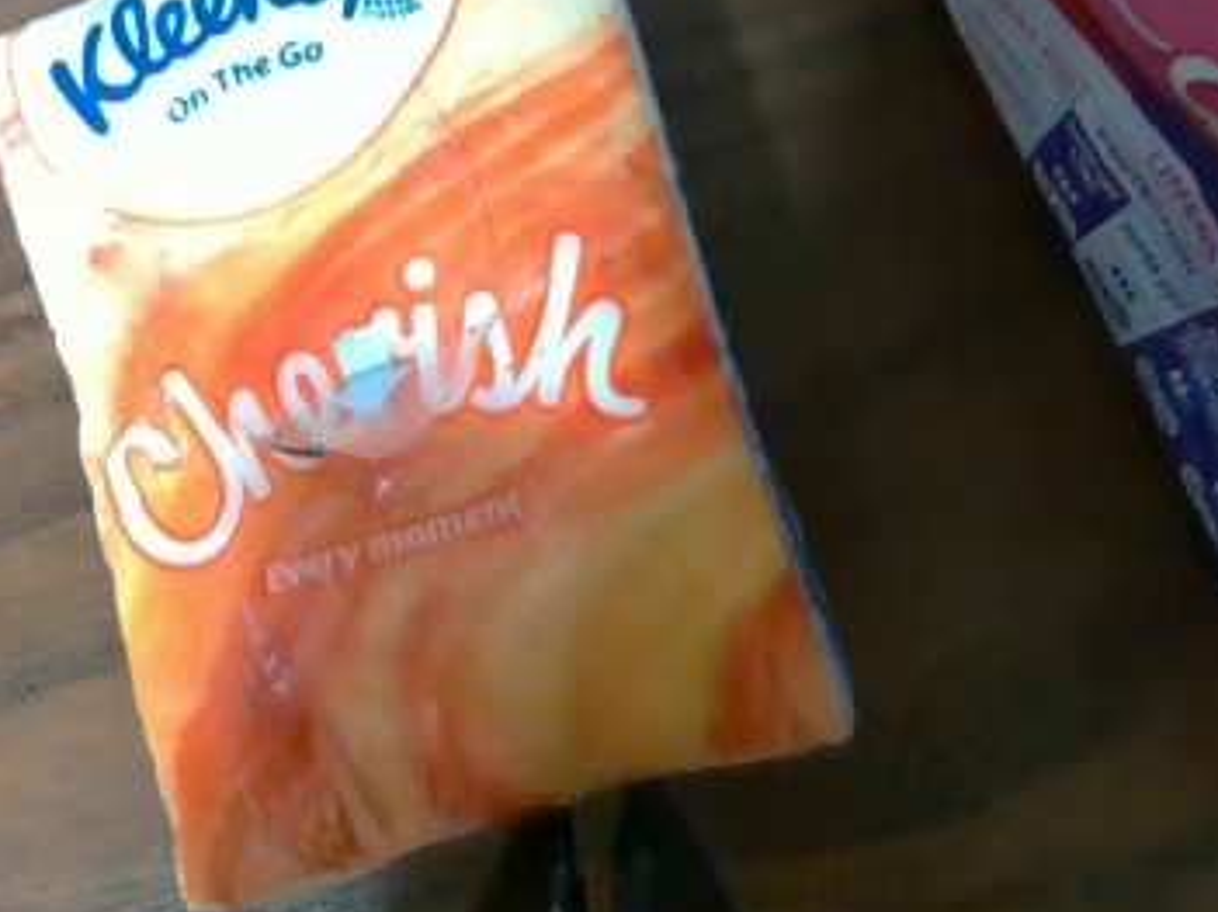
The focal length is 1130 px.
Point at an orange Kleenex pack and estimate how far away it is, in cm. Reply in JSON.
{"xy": [473, 622], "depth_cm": 7.8}
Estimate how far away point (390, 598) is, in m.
0.08
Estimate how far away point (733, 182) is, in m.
0.11
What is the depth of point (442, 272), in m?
0.08
